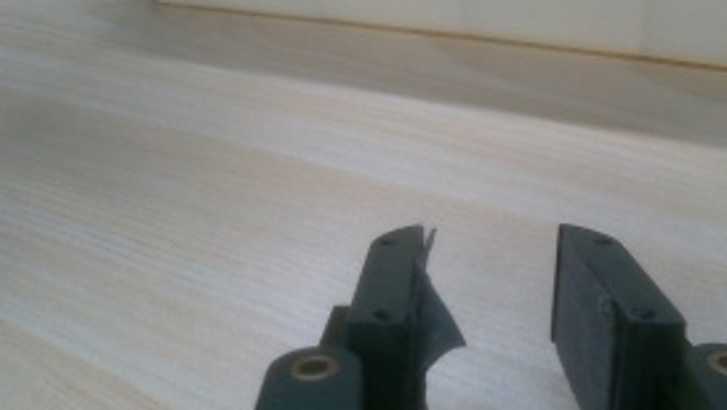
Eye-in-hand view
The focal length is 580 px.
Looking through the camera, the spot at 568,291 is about 91 mm away.
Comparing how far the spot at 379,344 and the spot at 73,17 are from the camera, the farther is the spot at 73,17.
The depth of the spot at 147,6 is 276 mm.
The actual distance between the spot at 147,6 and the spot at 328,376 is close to 252 mm.
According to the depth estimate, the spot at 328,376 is 67 mm from the camera.
